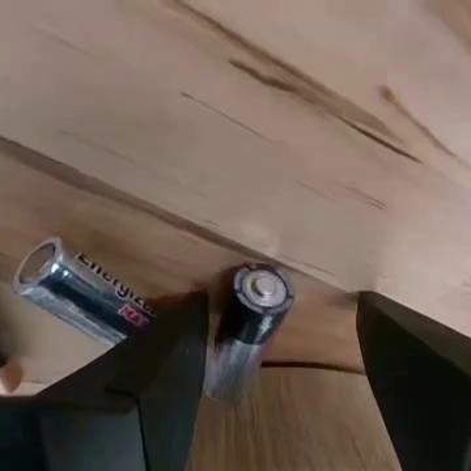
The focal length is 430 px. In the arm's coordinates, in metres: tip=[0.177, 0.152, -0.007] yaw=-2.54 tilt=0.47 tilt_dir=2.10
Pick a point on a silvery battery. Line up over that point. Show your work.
Silvery battery: at (249, 313)
Going straight down, the gripper lands at: (290, 293)
Gap right in the image: about -0.011 m
Gap up in the image: about 0.010 m, after correcting for the viewing angle (in raw pixels, the point is below the landing spot)
Image right, in the arm's axes = (cos(yaw), sin(yaw)) = (cos(-2.54), sin(-2.54)) = (-0.824, -0.566)
Image up, in the arm's axes = (-sin(yaw), cos(yaw)) = (0.566, -0.824)
Move = gap right * image right + gap up * image up = -0.011 * (-0.824, -0.566) + 0.010 * (0.566, -0.824) = (0.015, -0.002) m
New position = tip + move = (0.177, 0.152) + (0.015, -0.002) = (0.192, 0.150) m
Distance to move = sqrt(0.015^2 + (-0.002)^2) = 0.015 m
Already lined up (within 0.02 m)? 0.015 < 0.02, so yes
